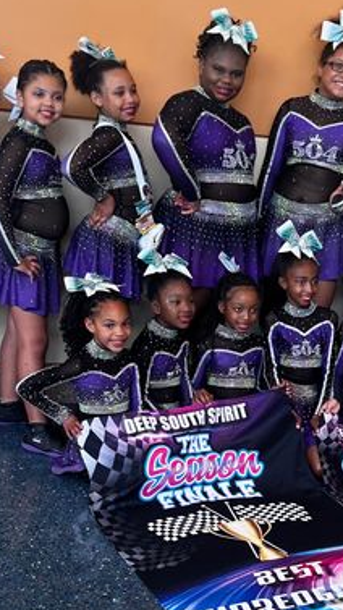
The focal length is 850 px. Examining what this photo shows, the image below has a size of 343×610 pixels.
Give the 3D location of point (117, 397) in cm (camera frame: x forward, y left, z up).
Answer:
(266, 17, -29)

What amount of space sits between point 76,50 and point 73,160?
16.7 inches

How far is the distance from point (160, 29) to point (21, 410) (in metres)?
1.38

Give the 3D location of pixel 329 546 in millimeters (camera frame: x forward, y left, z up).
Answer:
(2134, -406, -621)

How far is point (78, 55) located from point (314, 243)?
96 centimetres

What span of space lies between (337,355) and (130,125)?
1.06 meters

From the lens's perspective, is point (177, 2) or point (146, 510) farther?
point (177, 2)

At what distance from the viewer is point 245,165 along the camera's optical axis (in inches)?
115

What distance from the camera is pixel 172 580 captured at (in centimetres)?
197

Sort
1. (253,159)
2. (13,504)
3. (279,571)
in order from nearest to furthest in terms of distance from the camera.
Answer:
(279,571) < (13,504) < (253,159)

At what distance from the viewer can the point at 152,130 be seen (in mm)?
2900

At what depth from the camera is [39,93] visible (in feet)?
8.81

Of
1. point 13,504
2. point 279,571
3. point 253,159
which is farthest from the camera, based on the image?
point 253,159

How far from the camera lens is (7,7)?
2865 millimetres

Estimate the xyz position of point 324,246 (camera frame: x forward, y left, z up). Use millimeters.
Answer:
(3009, -538, 203)

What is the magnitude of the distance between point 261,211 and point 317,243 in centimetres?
31

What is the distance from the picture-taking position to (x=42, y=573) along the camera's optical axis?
2.01 m

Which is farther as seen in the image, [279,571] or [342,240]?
[342,240]

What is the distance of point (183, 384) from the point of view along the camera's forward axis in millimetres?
2816

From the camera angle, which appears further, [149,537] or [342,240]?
[342,240]

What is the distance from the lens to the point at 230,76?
286 cm

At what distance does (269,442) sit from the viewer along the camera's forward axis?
2.57 meters

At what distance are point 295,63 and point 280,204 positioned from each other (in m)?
0.53
